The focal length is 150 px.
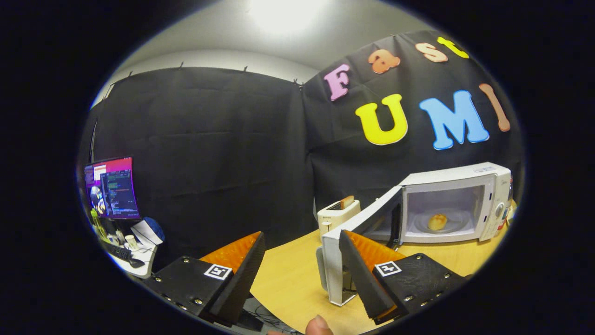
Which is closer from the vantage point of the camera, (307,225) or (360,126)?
(360,126)

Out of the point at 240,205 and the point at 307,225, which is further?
the point at 307,225

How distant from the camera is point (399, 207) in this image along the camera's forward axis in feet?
1.17

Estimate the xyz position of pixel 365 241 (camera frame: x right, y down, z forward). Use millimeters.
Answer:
(55, 68, 114)

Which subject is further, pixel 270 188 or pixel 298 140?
pixel 298 140

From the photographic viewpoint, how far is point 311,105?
1156 millimetres

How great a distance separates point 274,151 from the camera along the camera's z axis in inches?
38.53

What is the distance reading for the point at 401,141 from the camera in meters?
0.66

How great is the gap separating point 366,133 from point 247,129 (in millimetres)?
731

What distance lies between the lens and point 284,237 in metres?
0.93

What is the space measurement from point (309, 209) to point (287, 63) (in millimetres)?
2395

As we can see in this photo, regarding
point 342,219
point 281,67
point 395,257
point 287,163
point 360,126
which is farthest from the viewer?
point 281,67

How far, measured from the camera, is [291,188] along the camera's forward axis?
1011mm

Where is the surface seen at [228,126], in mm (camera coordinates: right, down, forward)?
(-452, -328, 815)

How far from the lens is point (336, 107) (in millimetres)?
970

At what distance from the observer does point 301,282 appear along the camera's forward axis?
12.75 inches

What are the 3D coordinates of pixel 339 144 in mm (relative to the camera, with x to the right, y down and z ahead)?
(246, -227, 983)

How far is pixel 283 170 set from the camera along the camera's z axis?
0.99 meters

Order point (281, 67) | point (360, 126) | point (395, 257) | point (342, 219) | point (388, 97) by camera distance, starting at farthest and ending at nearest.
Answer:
point (281, 67)
point (360, 126)
point (388, 97)
point (342, 219)
point (395, 257)

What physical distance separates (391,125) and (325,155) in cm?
52.3

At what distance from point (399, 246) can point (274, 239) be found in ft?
2.46

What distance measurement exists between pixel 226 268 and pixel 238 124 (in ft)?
3.15

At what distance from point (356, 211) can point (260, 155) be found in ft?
2.19
